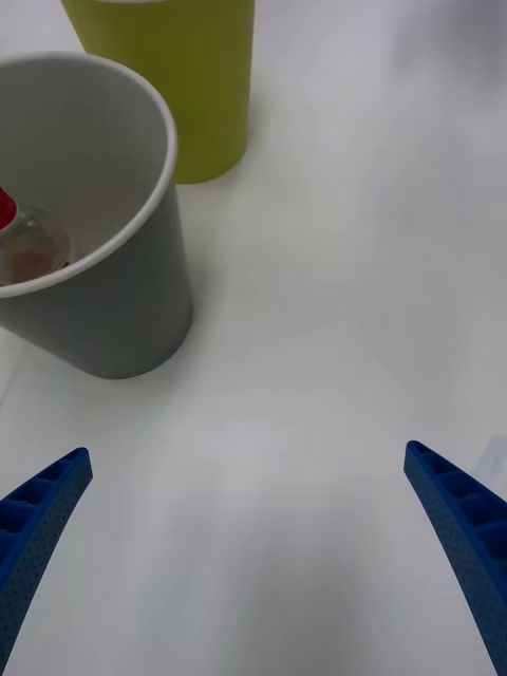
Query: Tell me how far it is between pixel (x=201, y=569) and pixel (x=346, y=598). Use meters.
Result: 0.131 meters
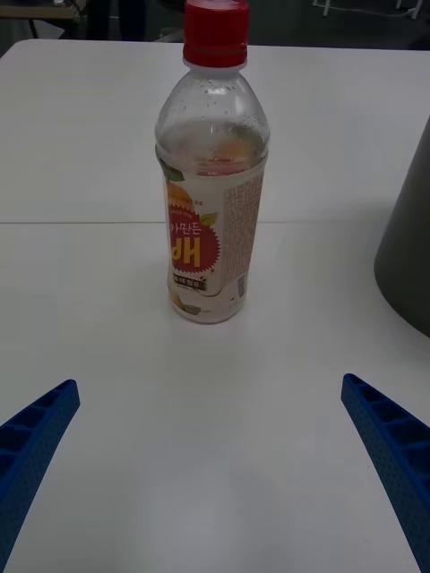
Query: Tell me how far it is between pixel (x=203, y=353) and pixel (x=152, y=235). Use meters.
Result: 0.151 meters
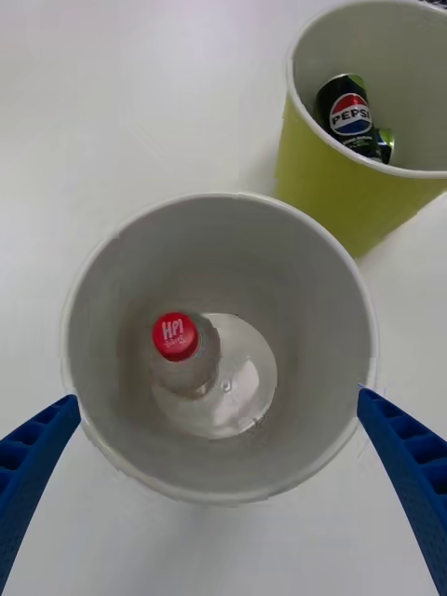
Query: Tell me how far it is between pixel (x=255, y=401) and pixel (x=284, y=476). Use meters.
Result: 0.193 meters
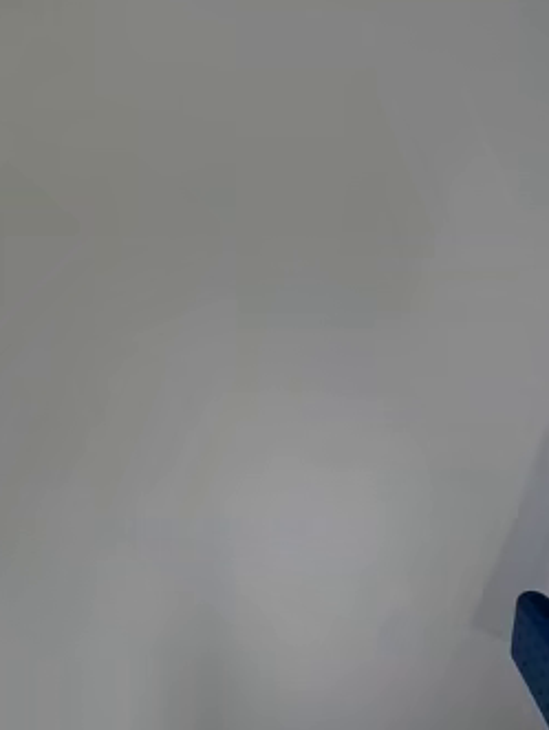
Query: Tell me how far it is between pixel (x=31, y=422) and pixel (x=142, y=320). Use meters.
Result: 0.065 meters
